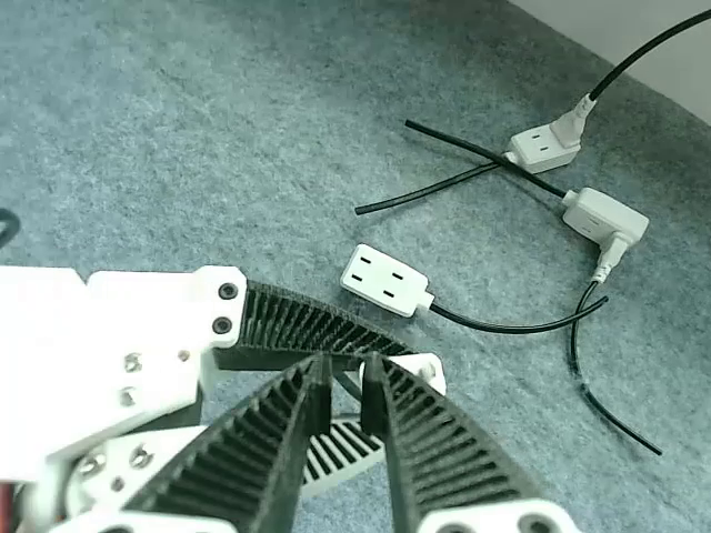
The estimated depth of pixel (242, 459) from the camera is 85 millimetres.
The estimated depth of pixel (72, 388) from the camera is 108 millimetres.
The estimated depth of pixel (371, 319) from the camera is 303 millimetres.
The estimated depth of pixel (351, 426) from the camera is 144 millimetres.
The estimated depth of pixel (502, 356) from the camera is 303 millimetres.
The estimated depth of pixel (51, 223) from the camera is 303 millimetres.
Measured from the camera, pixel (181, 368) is 125 millimetres away.
